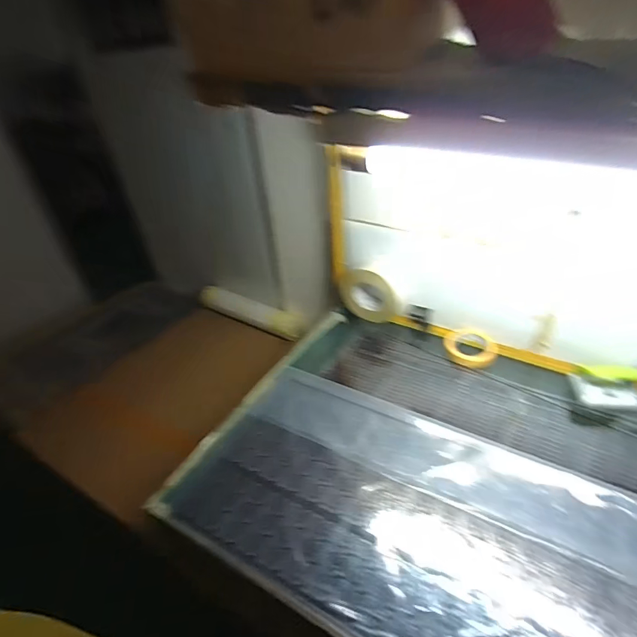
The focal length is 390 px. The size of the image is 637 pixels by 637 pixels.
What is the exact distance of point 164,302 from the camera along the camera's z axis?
1.728 metres

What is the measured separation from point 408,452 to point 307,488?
0.180 metres

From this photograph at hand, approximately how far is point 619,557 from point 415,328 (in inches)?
22.36

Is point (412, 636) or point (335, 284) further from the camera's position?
point (335, 284)

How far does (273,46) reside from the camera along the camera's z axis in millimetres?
443

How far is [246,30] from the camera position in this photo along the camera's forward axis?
439 millimetres

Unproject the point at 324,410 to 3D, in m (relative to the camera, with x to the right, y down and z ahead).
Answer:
(0.014, 0.179, 0.751)

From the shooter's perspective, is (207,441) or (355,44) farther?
(207,441)

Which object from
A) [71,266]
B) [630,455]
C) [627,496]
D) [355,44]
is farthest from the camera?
[71,266]

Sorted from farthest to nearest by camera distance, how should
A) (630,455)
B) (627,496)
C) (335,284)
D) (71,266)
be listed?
1. (71,266)
2. (335,284)
3. (630,455)
4. (627,496)

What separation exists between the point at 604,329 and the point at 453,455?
2.164 feet

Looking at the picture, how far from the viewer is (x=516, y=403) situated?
2.408ft

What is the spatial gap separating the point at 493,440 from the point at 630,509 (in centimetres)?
20.6

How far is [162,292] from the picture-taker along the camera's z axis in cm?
173.5

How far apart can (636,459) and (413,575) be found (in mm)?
433

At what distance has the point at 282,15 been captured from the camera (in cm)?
42.3

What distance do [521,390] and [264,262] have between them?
83.8cm

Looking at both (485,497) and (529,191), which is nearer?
(485,497)

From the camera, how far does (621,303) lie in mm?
949

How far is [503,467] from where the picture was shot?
62.0cm

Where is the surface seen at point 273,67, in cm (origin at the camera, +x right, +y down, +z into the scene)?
(-4.9, -27.9, 45.6)

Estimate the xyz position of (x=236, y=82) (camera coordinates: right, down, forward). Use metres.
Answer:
(-0.093, -0.273, 0.476)

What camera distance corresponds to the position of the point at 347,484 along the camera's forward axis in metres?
0.626
